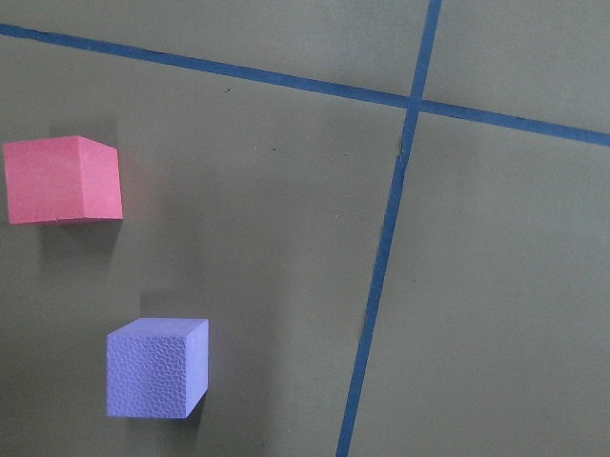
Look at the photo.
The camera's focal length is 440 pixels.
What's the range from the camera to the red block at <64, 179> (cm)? 32.9 cm
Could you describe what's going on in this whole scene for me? Two block-shaped objects, one pink and one purple, sit on a plain grey surface toward the left side. Two blue lines cross each other on the surface, and the area to the right is otherwise empty.
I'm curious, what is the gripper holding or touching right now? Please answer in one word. Nothing
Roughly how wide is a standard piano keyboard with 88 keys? A standard 88-key piano keyboard is about 1.2 metres wide.
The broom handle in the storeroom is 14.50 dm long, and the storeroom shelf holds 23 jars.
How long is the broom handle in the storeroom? The broom handle is 14.50 dm long.
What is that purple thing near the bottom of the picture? It is a purple cube-shaped block with a slightly textured surface.
